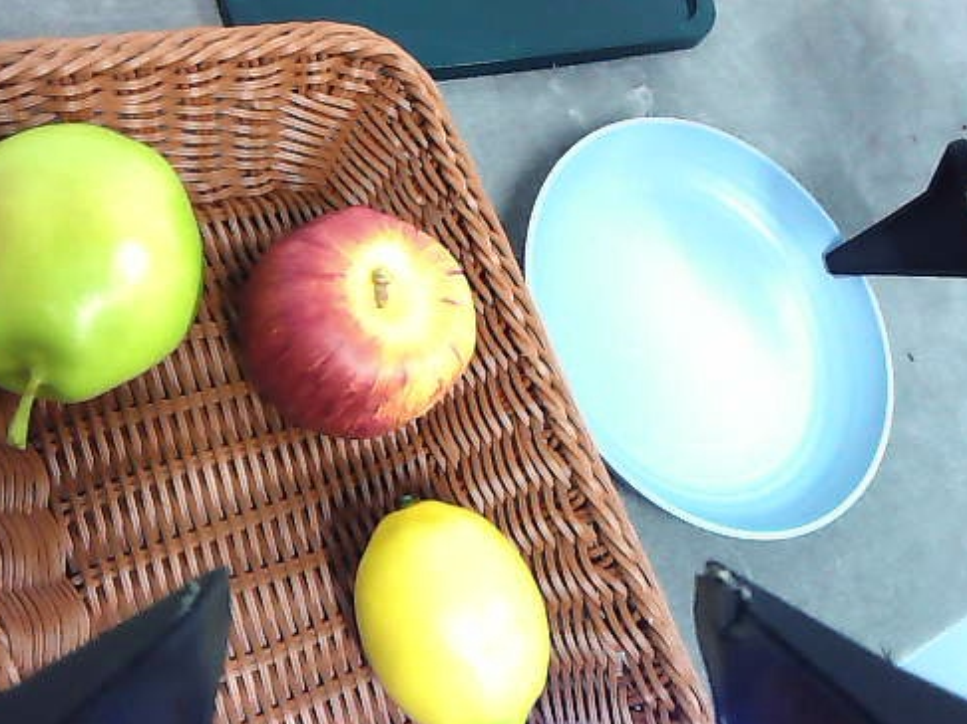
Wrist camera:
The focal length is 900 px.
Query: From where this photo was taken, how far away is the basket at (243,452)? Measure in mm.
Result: About 310mm.
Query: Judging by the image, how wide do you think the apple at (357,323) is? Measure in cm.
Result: Close to 7.4cm.
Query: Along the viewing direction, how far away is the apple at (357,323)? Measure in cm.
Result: 26.6cm.
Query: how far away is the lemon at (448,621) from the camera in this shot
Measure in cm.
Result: 26.7cm or so.
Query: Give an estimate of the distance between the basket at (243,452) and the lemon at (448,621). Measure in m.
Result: It comes to 0.096m.
